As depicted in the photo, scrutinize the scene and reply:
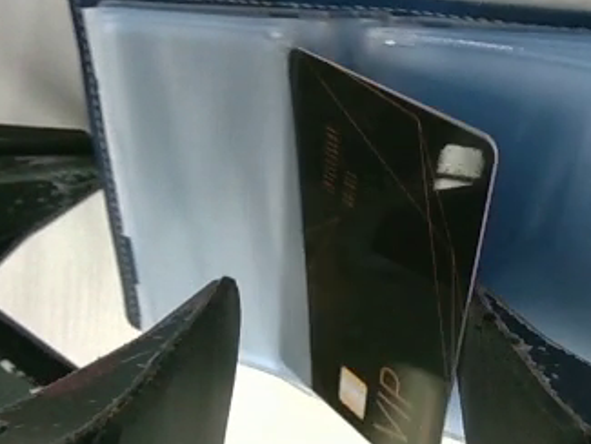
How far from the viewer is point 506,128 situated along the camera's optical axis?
0.415ft

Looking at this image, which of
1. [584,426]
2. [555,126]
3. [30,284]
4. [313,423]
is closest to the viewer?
[584,426]

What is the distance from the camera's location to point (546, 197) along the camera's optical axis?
127 mm

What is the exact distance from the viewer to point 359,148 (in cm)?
13.6

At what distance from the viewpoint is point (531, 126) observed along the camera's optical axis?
123mm

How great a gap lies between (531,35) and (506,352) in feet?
0.180

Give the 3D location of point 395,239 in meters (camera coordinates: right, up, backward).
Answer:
(0.019, -0.003, -0.136)

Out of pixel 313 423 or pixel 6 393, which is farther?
pixel 6 393

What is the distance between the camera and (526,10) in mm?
127

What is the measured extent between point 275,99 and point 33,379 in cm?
18.8

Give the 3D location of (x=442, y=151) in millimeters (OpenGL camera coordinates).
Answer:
(25, 12, -120)

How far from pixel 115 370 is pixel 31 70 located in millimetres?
140

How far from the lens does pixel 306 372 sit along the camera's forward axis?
177 mm

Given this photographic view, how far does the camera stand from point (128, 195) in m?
0.190

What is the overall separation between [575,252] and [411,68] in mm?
46

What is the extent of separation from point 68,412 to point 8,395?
0.781ft

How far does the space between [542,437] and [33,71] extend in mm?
181

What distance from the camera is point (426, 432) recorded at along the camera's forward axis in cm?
14.7

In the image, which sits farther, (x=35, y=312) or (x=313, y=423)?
(x=35, y=312)

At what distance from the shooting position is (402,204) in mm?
132

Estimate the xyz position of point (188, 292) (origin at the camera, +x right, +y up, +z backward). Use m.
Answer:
(-0.028, -0.018, -0.194)

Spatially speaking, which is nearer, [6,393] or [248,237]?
[248,237]

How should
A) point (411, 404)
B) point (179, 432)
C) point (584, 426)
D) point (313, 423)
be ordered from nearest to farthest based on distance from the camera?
point (584, 426)
point (179, 432)
point (411, 404)
point (313, 423)
